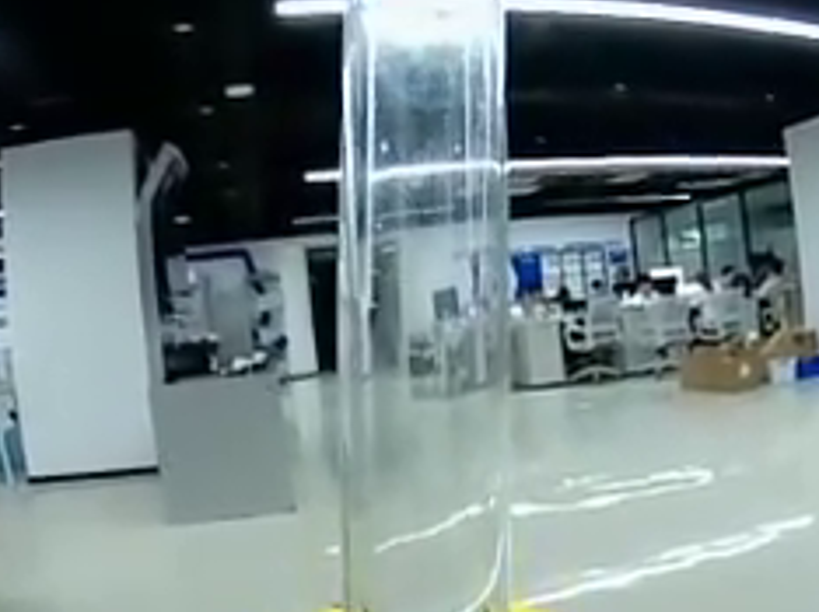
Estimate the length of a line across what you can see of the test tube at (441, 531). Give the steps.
Real span ≈ 2.1 cm
Edge pixels: (344, 531), (505, 531)
Apparent span = 505 - 344 = 161 px
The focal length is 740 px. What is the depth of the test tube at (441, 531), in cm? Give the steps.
Depth = focal length · real span / apparent span = 740 · 2.1 / 161 = 9.7 cm
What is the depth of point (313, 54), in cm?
423.8
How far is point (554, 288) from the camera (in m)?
6.20
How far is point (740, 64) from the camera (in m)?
5.14
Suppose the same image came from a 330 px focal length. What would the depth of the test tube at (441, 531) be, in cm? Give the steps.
Depth = focal length · real span / apparent span = 330 · 2.1 / 161 = 4.3 cm
